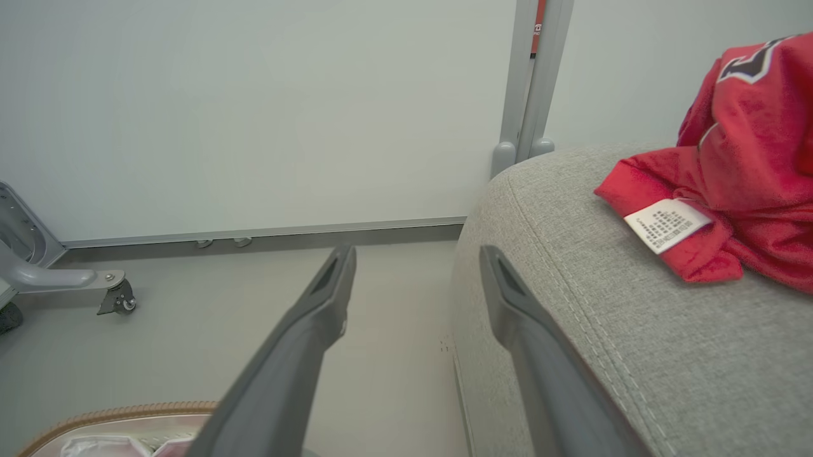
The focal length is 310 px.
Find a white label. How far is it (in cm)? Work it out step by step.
Location: (667, 221)
Opposite edges: (640, 237), (689, 205)
Size in pixels = √((689 − 640)² + (237 − 205)²) = 59 px
Real size ≈ 3.1 cm
Depth = focal length × real size ÷ size in pixels = 310 × 3.1 ÷ 59 = 16.3 cm
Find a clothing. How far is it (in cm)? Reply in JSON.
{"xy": [735, 167], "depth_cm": 13.4}
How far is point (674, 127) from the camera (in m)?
0.55
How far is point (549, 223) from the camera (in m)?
0.22
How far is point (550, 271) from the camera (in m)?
0.20
